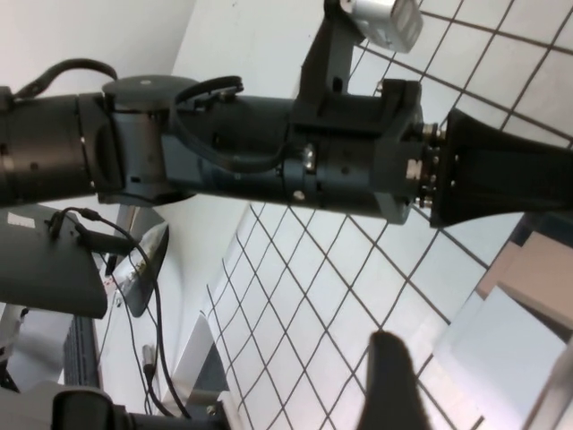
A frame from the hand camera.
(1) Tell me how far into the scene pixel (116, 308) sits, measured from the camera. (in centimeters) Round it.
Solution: around 106 centimeters
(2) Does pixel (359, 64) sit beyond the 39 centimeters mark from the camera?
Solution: yes
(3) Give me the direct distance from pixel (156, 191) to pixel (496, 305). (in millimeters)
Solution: around 190 millimeters
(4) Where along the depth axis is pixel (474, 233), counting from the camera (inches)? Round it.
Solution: around 13 inches
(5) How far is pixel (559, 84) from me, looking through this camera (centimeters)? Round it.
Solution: around 29 centimeters
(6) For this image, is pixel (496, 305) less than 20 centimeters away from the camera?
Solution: no
